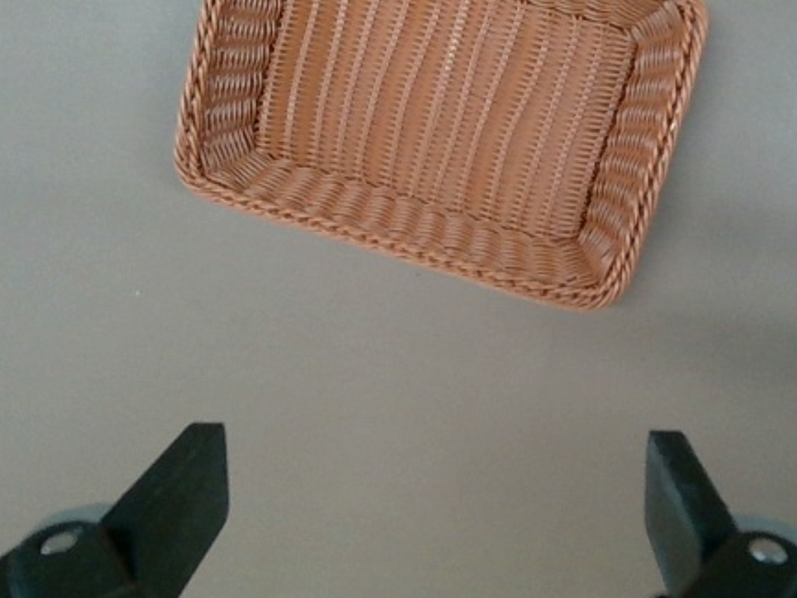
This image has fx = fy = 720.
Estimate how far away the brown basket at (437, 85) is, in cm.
50.9
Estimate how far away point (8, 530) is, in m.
0.625
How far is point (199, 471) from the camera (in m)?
0.137
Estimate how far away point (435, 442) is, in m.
0.599
